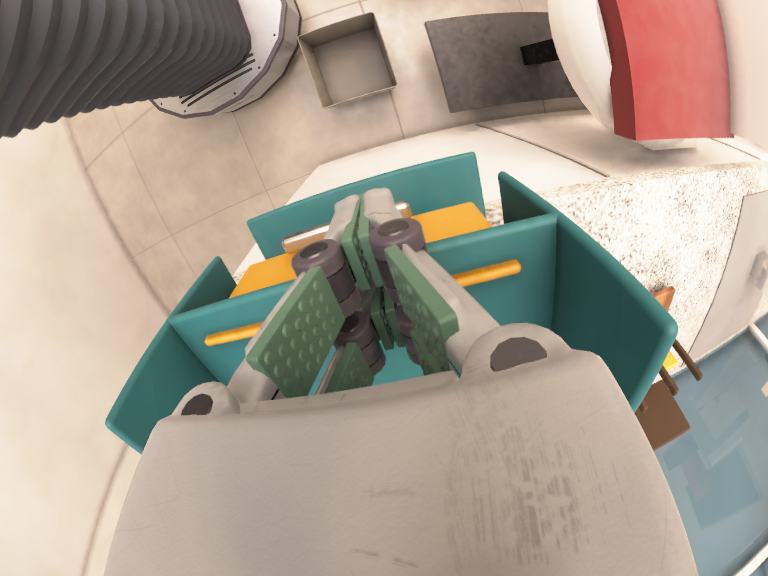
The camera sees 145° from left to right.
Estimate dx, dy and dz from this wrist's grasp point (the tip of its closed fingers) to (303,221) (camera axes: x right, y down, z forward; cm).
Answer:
(-8.5, -5.9, 18.7)

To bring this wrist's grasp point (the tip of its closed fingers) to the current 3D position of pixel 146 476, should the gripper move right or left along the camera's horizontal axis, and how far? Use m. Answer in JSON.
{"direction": "left", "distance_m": 0.037}

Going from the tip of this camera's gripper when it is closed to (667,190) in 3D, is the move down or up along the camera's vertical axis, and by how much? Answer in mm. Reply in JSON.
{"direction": "up", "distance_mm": 130}

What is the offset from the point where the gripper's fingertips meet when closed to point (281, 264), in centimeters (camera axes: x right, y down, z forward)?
(-7.8, -0.6, 10.0)

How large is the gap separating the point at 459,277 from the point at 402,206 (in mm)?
79

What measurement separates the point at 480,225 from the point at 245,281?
18.1cm

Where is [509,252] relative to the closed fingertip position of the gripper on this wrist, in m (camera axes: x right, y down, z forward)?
(0.067, -0.006, 0.017)

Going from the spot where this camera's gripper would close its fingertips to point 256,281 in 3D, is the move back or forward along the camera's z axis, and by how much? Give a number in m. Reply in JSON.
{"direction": "forward", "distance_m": 0.090}

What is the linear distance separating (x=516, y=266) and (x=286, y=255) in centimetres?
17.7

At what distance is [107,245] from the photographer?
3.763 ft

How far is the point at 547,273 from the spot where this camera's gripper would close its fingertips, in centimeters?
9.7

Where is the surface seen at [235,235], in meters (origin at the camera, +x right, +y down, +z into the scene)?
(-0.686, -0.243, 1.275)

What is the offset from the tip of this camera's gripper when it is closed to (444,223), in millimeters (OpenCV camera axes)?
(44, -32, 75)

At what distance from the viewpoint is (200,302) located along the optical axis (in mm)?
208

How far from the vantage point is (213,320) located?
0.556 feet

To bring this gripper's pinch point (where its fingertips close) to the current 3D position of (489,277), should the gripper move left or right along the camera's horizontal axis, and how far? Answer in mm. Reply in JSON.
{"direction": "right", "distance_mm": 56}

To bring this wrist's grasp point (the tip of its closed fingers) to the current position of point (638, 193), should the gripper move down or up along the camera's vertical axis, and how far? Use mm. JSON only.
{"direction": "up", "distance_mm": 116}

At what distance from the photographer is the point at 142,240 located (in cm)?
125.6

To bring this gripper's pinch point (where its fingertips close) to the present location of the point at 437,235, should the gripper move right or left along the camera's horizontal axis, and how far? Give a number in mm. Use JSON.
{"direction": "right", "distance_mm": 37}

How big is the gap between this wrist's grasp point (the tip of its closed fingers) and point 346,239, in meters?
0.039
